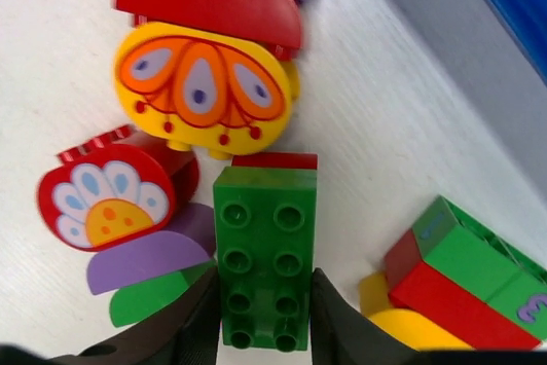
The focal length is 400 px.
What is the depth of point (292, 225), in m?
0.122
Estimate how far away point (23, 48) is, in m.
0.171
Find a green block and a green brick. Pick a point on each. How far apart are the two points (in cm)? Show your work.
Green block: pixel (264, 205), depth ≈ 12.1 cm
Green brick: pixel (532, 300), depth ≈ 15.5 cm
Gap across the image ≈ 10.8 cm
Depth gap = 15.5 - 12.1 = 3.4 cm
Distance = sqrt(gap across the image^2 + depth gap^2) = sqrt(10.8^2 + 3.4^2) = 11.3 cm
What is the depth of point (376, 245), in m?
0.188
